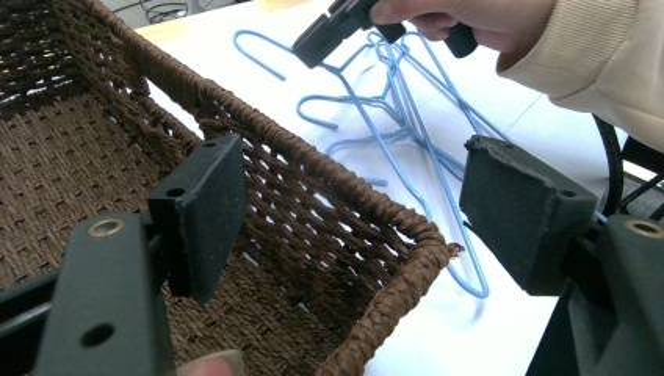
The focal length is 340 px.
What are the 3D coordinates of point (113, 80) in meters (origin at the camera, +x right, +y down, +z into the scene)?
(-0.171, -0.084, 0.264)

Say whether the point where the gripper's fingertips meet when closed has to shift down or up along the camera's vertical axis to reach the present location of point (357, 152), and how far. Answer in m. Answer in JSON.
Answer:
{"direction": "up", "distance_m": 0.029}

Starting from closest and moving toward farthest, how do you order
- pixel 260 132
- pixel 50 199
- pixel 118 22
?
pixel 260 132
pixel 118 22
pixel 50 199

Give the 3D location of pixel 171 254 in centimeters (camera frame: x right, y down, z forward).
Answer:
(-3.8, 1.6, 8.0)

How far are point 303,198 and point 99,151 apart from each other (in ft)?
0.731

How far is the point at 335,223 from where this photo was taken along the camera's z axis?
153 mm

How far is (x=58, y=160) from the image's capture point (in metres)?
0.272

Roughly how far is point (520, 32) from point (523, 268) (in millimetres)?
230

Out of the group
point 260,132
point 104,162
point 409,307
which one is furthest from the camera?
point 104,162

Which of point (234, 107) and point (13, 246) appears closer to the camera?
point (234, 107)

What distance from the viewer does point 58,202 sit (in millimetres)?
246

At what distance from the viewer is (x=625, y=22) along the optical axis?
8.89 inches

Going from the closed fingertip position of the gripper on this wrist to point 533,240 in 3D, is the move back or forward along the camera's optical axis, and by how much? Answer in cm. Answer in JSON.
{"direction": "back", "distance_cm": 2.5}

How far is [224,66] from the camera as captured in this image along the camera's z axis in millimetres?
403

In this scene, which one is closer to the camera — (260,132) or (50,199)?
(260,132)

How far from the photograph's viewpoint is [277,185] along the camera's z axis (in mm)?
172

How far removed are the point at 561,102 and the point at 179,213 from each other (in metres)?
0.315

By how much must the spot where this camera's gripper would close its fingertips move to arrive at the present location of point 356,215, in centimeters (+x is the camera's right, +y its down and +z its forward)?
(0.5, 1.6, 3.4)

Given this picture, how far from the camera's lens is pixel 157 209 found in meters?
0.076

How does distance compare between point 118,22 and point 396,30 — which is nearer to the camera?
point 118,22

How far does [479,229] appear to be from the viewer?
10.5cm

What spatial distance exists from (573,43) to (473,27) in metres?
0.070

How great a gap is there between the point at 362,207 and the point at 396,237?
0.018 m

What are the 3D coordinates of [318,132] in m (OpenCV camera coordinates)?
(-0.013, -0.056, 0.340)

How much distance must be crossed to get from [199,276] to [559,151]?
0.402 metres

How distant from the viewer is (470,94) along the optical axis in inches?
16.73

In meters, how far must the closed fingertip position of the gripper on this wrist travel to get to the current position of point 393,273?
0.053
